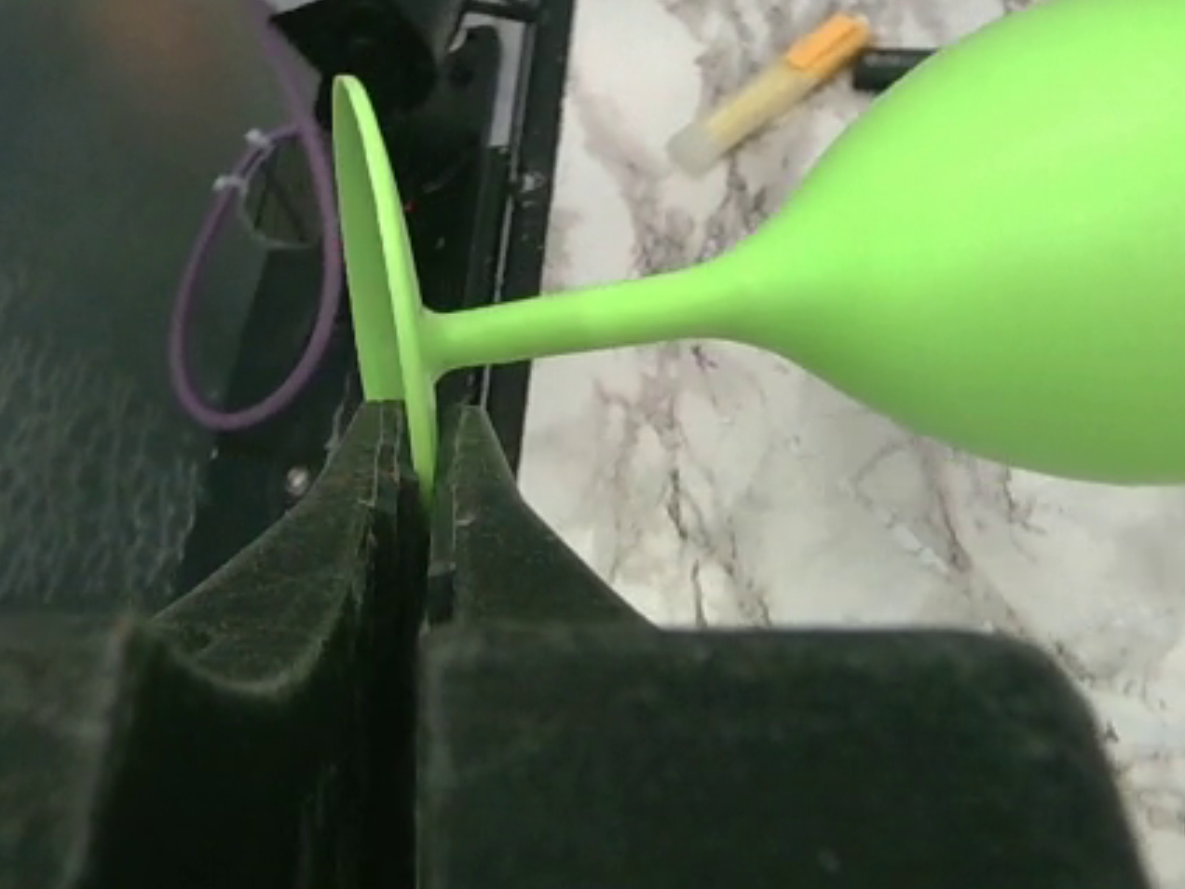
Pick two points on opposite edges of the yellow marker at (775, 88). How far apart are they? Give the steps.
Real size: about 11.7 cm
Edge pixels: (678, 163), (862, 22)
Size in the image = sqrt((862 - 678)^2 + (163 - 22)^2) = 232 px
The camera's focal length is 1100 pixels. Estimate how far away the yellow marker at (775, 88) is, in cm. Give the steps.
Distance = focal length * real size / size in the image = 1100 * 11.7 / 232 = 55.5 cm
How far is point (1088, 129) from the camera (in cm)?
13.8
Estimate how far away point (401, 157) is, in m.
0.545
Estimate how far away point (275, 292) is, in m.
0.565
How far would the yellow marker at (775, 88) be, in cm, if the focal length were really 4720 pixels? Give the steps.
Distance = focal length * real size / size in the image = 4720 * 11.7 / 232 = 238.0 cm
